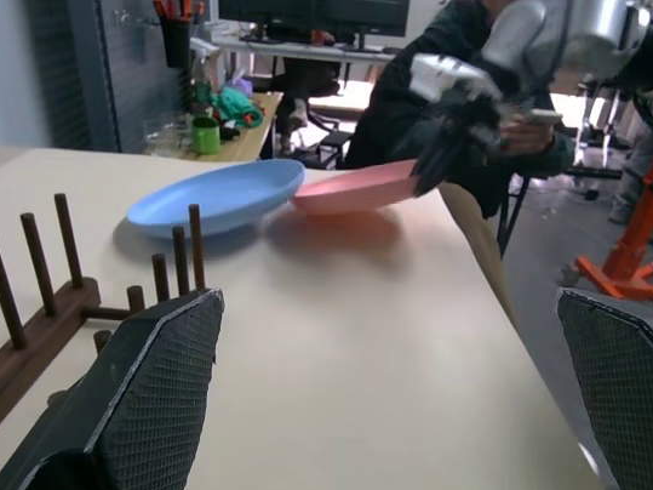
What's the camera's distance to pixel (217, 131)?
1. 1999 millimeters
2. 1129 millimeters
2.
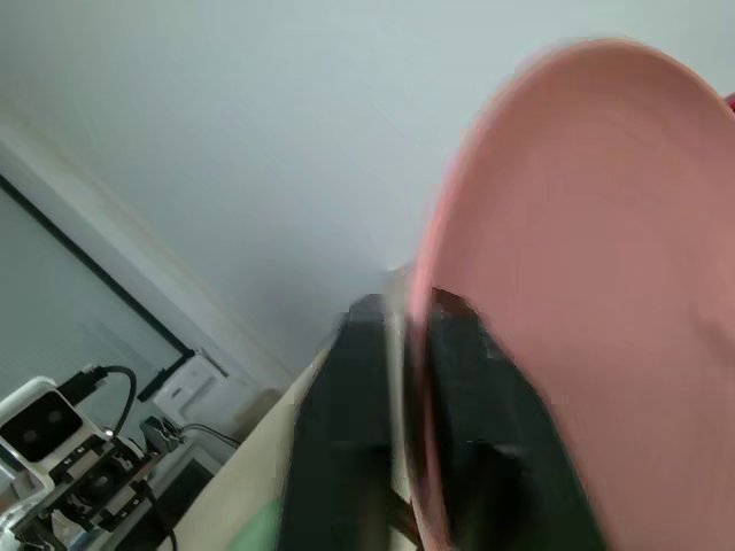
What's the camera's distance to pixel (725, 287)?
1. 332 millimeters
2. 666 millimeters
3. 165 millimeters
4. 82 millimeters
3.
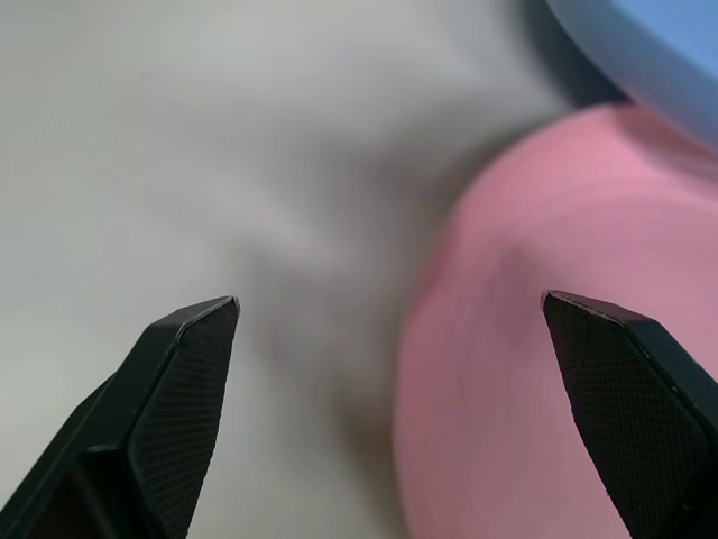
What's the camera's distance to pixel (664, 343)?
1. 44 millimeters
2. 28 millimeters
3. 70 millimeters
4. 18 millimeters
3.
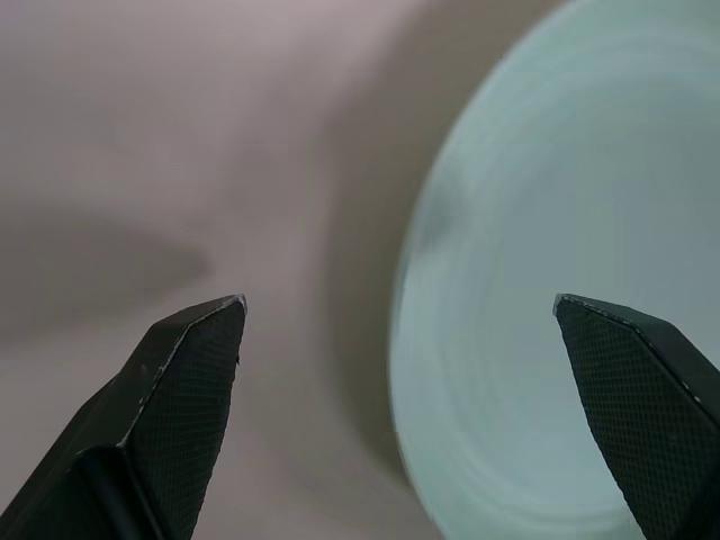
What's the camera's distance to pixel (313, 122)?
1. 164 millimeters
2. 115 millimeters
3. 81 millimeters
2.
